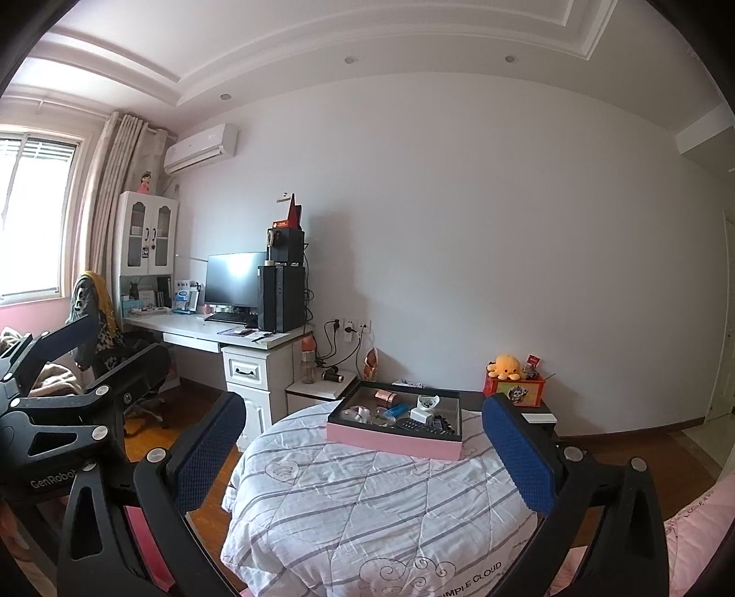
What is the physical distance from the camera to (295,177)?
1770 mm

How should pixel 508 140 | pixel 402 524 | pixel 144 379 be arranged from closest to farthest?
pixel 144 379 → pixel 402 524 → pixel 508 140

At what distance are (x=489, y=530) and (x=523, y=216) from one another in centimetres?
165.2

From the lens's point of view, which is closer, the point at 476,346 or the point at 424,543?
the point at 424,543

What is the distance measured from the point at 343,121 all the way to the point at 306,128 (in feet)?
0.951

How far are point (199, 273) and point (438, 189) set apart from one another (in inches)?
76.15

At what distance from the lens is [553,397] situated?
146.4 centimetres

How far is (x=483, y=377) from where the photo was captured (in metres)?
1.580

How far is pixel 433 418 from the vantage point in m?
0.649

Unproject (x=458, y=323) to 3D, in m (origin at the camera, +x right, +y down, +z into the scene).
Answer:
(0.565, 0.047, 1.593)

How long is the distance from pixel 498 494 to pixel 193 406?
2.243 m

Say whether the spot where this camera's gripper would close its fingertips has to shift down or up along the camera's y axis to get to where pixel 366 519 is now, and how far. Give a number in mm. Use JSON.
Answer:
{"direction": "down", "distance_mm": 265}

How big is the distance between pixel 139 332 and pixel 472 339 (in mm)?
2509

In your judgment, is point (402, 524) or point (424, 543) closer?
point (424, 543)

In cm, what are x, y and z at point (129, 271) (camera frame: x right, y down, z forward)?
(-187.2, -35.0, 170.2)

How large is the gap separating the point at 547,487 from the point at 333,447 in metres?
0.536

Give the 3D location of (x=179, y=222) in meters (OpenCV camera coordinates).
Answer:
(-1.670, -0.847, 2.108)

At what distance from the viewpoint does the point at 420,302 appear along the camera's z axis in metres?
1.638

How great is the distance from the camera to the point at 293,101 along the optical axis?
1.717 metres

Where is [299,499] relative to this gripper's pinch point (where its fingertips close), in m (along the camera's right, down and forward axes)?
(-0.100, 0.256, 0.242)

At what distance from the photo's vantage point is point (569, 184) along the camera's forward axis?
131.2 centimetres

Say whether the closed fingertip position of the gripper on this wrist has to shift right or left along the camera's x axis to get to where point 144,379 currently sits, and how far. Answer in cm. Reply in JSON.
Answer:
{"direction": "left", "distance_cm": 10.1}

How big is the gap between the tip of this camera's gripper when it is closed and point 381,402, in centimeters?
62.3

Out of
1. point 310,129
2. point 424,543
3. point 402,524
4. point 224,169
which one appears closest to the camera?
point 424,543

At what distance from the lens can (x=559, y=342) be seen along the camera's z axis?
1433mm

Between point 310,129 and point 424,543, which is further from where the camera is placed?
point 310,129

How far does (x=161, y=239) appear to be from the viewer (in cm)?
198.6
